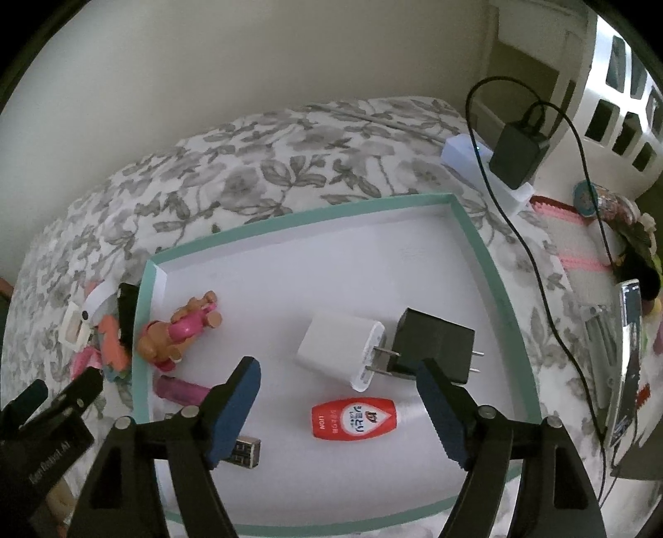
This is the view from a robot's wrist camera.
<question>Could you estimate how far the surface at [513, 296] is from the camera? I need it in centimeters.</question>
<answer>18.7 centimeters from the camera.</answer>
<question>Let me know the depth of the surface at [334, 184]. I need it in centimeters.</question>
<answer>It's about 25.2 centimeters away.</answer>
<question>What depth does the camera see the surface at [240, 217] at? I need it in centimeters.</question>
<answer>Roughly 24.2 centimeters from the viewpoint.</answer>
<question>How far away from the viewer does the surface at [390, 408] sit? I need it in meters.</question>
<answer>0.142 meters or so.</answer>
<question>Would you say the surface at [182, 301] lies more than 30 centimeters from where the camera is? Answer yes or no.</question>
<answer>No.</answer>
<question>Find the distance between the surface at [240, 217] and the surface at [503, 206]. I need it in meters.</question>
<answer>Around 0.279 meters, point to point.</answer>
